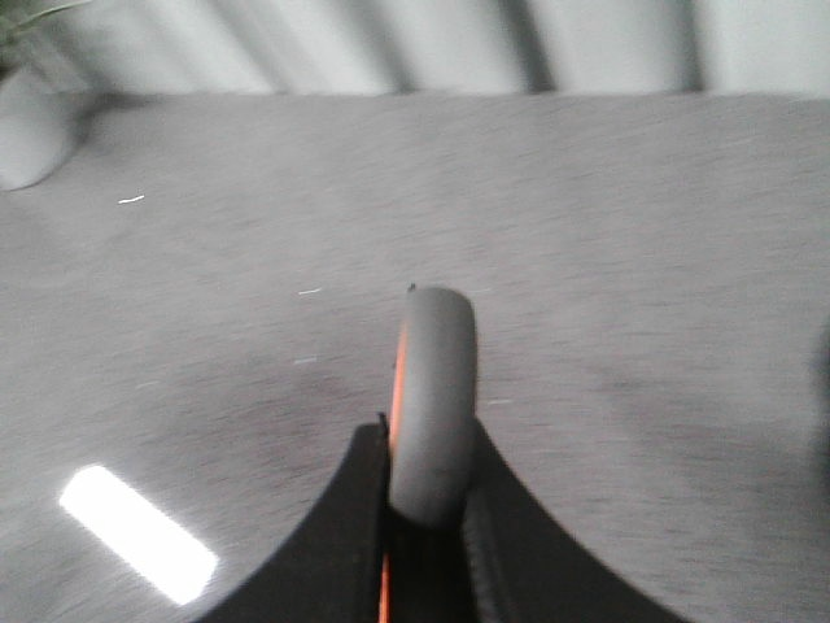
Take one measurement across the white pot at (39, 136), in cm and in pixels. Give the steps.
Physical span ≈ 15.6 cm
Opposite edges: (38, 77), (38, 181)
Span in pixels = 181 − 77 = 104 px
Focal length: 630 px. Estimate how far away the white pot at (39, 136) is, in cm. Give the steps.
Depth = focal length × physical span ÷ span in pixels = 630 × 15.6 ÷ 104 = 94.5 cm
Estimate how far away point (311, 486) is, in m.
0.446
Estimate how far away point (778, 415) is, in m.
0.341
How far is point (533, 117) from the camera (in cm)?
56.3
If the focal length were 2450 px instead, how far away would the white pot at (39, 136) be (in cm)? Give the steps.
Depth = focal length × physical span ÷ span in pixels = 2450 × 15.6 ÷ 104 = 367.5 cm
